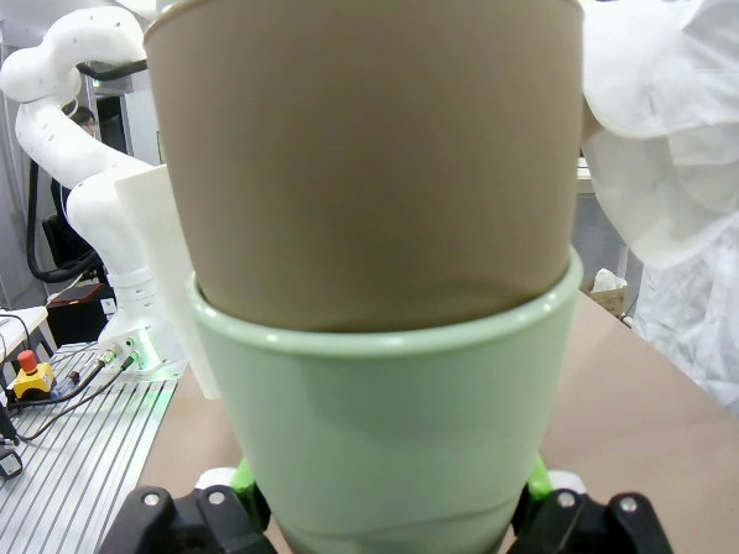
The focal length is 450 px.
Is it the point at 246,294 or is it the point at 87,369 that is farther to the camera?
the point at 87,369

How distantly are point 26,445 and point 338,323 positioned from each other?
2.832ft

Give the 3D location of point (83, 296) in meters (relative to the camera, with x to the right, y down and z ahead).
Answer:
(-1.474, 0.089, 2.018)

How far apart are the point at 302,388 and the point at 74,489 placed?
2.277 feet

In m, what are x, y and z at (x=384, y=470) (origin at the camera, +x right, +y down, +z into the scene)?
(0.003, 0.031, 0.069)

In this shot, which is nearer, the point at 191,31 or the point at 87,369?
the point at 191,31

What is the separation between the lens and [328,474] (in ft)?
0.23

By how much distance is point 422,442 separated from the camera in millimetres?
67

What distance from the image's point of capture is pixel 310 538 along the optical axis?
0.279ft

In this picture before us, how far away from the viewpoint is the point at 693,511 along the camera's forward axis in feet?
0.78

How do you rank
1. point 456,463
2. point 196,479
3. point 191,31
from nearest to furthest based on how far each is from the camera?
1. point 191,31
2. point 456,463
3. point 196,479

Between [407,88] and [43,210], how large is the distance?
4646mm

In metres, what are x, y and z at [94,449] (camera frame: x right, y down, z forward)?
(-0.446, 0.279, 0.605)

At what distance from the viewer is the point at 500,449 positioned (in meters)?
0.07

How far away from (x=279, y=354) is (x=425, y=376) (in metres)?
0.02

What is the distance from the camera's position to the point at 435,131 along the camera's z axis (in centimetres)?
5.1

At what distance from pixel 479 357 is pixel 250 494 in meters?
0.07

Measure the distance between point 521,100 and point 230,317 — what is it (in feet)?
0.17

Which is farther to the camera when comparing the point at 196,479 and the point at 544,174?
the point at 196,479

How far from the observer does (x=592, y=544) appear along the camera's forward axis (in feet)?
0.27

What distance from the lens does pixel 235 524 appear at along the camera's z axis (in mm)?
82

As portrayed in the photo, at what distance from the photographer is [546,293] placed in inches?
2.67

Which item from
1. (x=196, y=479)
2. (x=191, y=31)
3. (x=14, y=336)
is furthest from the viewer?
(x=14, y=336)
